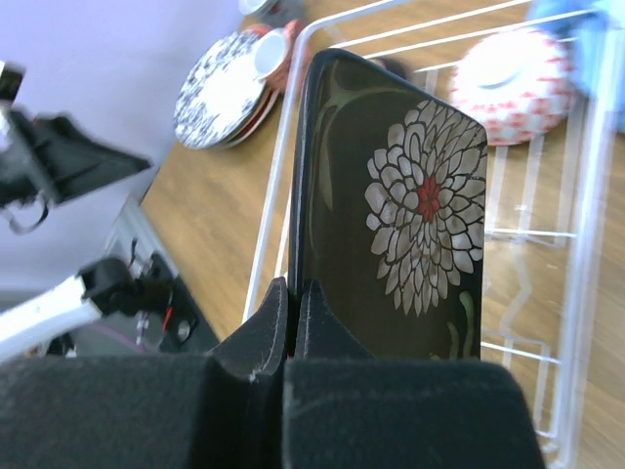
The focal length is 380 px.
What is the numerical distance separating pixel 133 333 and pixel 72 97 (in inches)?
17.92

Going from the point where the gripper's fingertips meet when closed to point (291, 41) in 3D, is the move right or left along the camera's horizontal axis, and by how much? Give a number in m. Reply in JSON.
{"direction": "left", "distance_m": 0.026}

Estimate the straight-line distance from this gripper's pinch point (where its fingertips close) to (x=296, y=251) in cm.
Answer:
2.2

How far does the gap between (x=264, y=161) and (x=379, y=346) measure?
0.496m

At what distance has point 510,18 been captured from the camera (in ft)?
1.382

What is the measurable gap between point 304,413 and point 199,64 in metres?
0.767

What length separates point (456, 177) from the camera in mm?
207

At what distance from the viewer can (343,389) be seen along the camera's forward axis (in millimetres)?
31

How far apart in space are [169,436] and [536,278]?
40.1 centimetres

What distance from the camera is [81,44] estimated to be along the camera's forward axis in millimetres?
644

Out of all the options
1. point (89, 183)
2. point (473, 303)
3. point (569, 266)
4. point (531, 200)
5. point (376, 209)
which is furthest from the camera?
point (89, 183)

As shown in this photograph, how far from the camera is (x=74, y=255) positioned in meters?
0.868

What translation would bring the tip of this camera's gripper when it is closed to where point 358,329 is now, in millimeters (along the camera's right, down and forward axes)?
(24, 19, 10)

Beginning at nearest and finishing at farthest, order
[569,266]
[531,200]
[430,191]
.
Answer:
[430,191], [569,266], [531,200]

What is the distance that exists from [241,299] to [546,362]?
41.1 cm

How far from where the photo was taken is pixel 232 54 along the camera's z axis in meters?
0.654

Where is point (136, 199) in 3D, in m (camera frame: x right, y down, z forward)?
(-0.404, -0.083, 0.861)

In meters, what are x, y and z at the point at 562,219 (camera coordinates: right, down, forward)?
(0.233, -0.016, 0.359)

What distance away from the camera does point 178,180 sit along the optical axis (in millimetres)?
764

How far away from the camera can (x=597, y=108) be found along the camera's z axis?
0.345m

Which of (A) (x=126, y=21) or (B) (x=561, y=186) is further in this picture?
(A) (x=126, y=21)

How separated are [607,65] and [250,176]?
1.562ft

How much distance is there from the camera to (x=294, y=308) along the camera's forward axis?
11.8 cm

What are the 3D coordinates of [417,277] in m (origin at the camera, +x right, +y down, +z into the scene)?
(0.050, 0.020, 0.188)

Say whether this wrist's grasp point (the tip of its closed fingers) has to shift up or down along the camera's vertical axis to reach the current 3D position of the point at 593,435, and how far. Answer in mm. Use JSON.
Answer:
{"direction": "down", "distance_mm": 147}

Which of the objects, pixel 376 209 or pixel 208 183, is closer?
pixel 376 209

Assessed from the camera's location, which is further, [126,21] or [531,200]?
[126,21]
